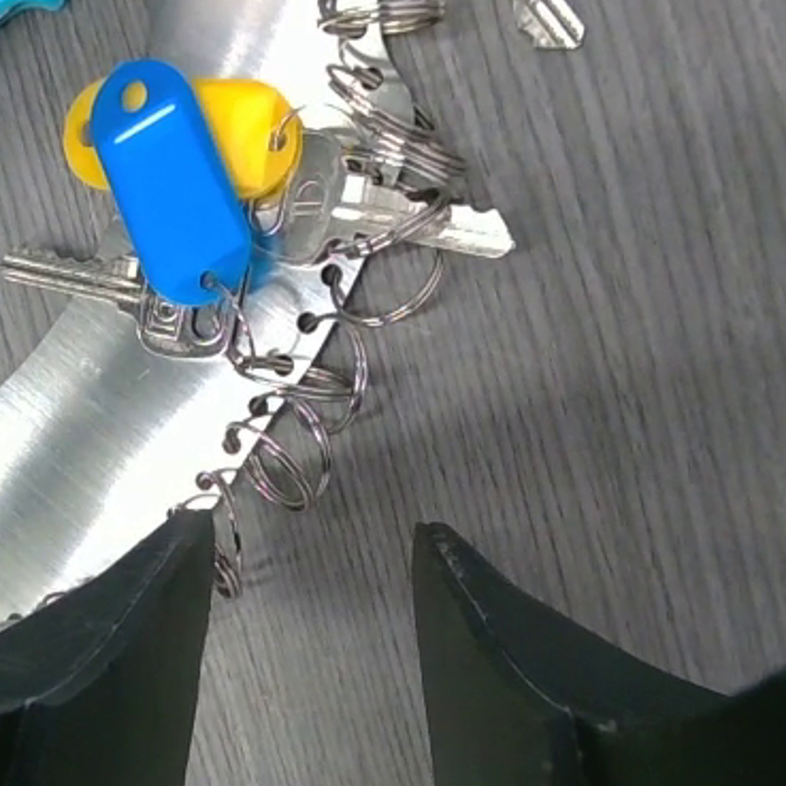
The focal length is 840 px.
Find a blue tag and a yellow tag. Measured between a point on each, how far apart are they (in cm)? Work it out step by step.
Blue tag: pixel (179, 207), depth: about 15.2 cm
Yellow tag: pixel (246, 111), depth: about 15.2 cm
Difference in the image plane: about 2.1 cm
Depth difference = 15.2 - 15.2 = 0.0 cm
Total distance = sqrt(difference in the image plane^2 + depth difference^2) = sqrt(2.1^2 + 0.0^2) = 2.1 cm
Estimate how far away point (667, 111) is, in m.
0.14
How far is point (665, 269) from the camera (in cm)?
14.5
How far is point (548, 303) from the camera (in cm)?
15.1
